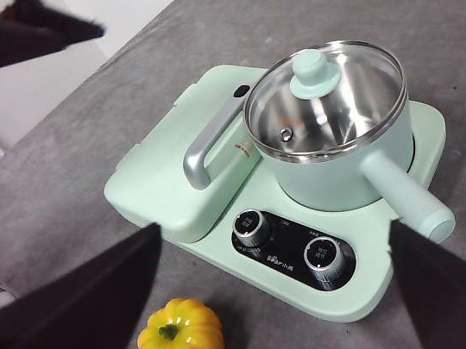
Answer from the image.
distance from camera to the small mint-green cylindrical steamer pot located at (x=350, y=92) (inches) = 14.0
the yellow pumpkin located at (x=185, y=325) lateral offset from jaws (inches) = left: 3.3
TCP vertical move in camera frame for the yellow pumpkin located at (x=185, y=325) = down
